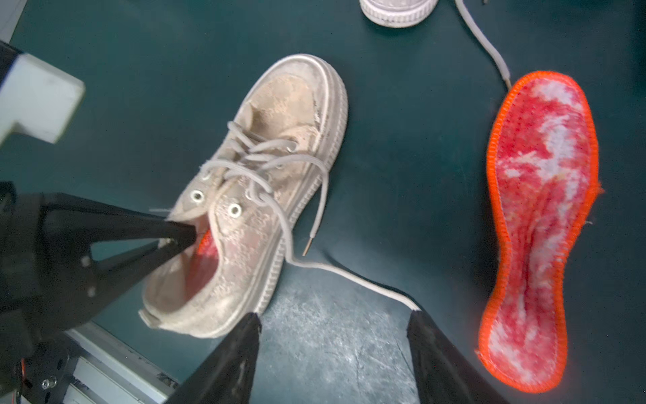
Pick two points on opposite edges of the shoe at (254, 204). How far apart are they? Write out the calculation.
Actual size: about 23.8 cm
Opposite edges: (171, 330), (339, 77)
Size in pixels = sqrt((339 - 171)^2 + (330 - 77)^2) = 304 px
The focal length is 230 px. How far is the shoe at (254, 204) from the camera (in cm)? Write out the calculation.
Depth = focal length * actual size / size in pixels = 230 * 23.8 / 304 = 18.0 cm
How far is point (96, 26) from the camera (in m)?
0.34
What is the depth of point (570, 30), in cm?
20.2
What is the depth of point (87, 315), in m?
0.13
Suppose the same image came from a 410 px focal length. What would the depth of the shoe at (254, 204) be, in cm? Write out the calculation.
Depth = focal length * actual size / size in pixels = 410 * 23.8 / 304 = 32.1 cm
